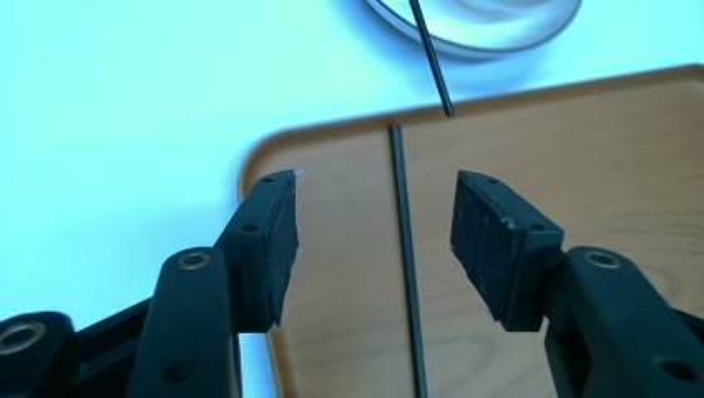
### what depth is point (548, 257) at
~0.077 m

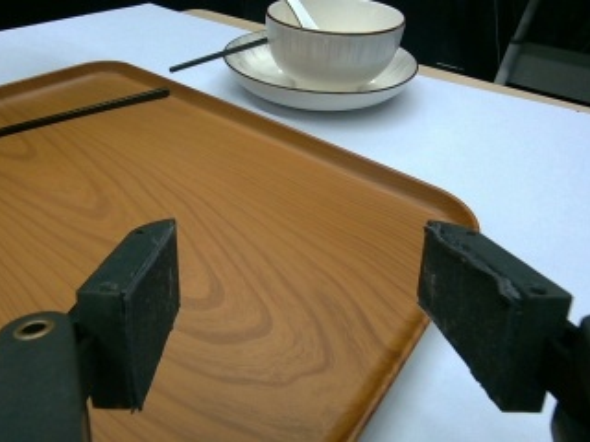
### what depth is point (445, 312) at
~0.094 m

